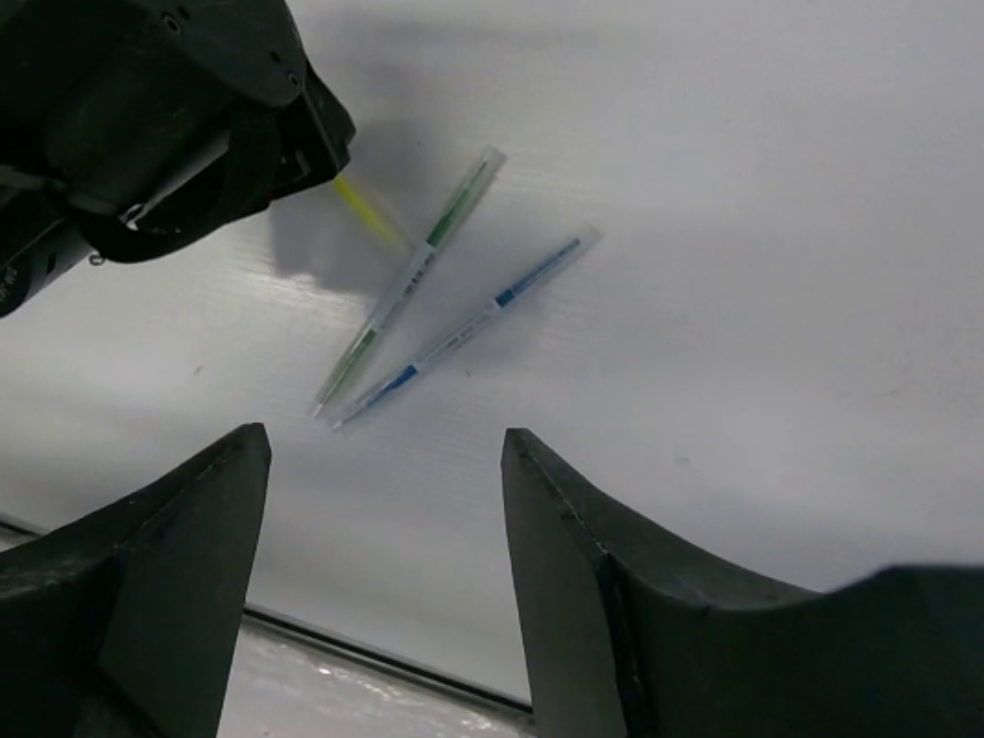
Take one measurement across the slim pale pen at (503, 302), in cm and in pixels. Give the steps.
Physical size ≈ 15.3 cm
Endpoints: (335, 429), (598, 232)
Size in the image = √((598 - 335)² + (429 - 232)²) = 329 px
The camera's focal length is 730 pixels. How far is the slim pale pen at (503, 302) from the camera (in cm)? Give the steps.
Distance from the camera = focal length · physical size / size in the image = 730 · 15.3 / 329 = 33.9 cm
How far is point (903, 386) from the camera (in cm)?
27.7
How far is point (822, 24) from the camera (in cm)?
29.2
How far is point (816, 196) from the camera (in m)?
0.289
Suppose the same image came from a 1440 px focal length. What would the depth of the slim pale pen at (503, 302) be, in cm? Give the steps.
Distance from the camera = focal length · physical size / size in the image = 1440 · 15.3 / 329 = 67.0 cm
